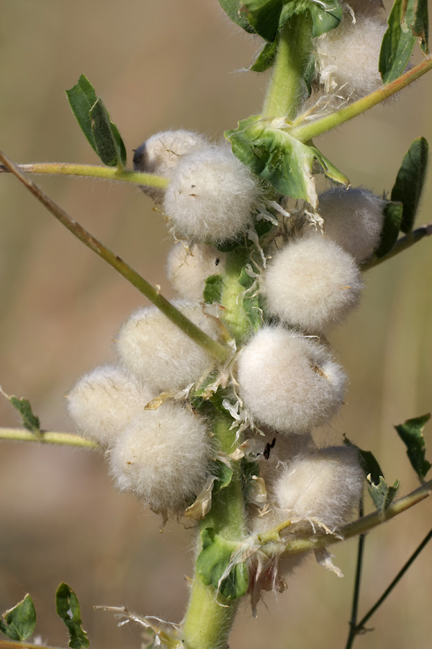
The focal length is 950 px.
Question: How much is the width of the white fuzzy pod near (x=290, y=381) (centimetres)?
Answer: about 2.0 cm

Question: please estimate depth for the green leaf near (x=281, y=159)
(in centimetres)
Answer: about 17.1 cm

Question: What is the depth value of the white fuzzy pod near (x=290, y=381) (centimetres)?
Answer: about 16.4 cm

